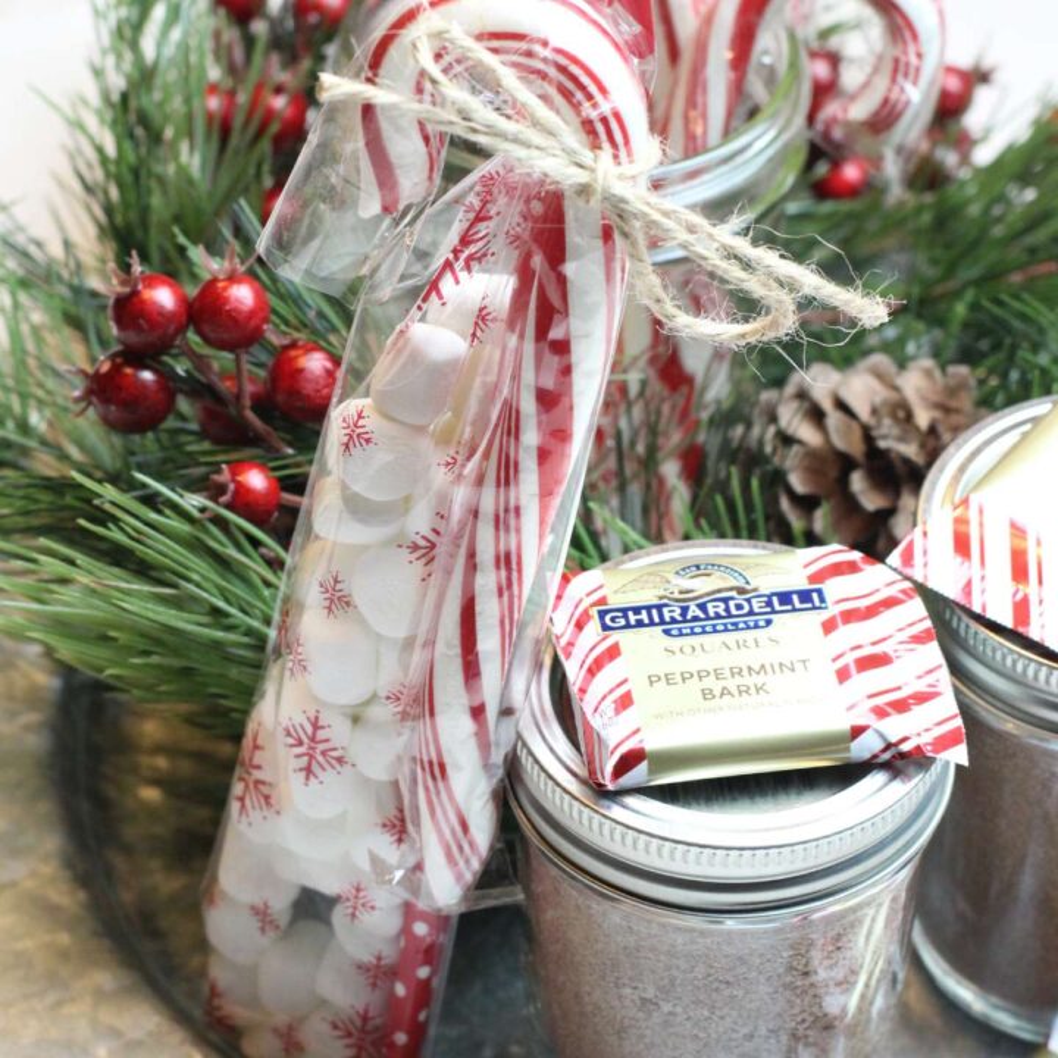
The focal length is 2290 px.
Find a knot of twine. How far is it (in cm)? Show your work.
Location: (610, 194)
Endpoints: (324, 75), (870, 326)
Size in pixels = sqrt((870 - 324)^2 + (326 - 75)^2) = 601 px
Physical size ≈ 8.9 cm
Distance from the camera = focal length * physical size / size in pixels = 2290 * 8.9 / 601 = 33.9 cm
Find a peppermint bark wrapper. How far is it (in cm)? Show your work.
Location: (751, 666)
Endpoints: (563, 660), (945, 669)
Size in pixels = sqrt((945 - 563)^2 + (669 - 660)^2) = 382 px
Physical size ≈ 6.4 cm
Distance from the camera = focal length * physical size / size in pixels = 2290 * 6.4 / 382 = 38.4 cm
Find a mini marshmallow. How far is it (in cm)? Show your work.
Location: (338, 656)
Endpoints: (343, 588), (348, 707)
Size in pixels = sqrt((348 - 343)^2 + (707 - 588)^2) = 119 px
Physical size ≈ 2.0 cm
Distance from the camera = focal length * physical size / size in pixels = 2290 * 2.0 / 119 = 38.5 cm
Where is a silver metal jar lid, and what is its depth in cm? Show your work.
Location: (722, 814)
Endpoints: (510, 783), (925, 841)
Size in pixels = sqrt((925 - 510)^2 + (841 - 783)^2) = 419 px
Physical size ≈ 6.8 cm
Distance from the camera = focal length * physical size / size in pixels = 2290 * 6.8 / 419 = 37.2 cm
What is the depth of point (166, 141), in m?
0.54
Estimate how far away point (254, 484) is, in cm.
43.2
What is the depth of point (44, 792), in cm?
45.0
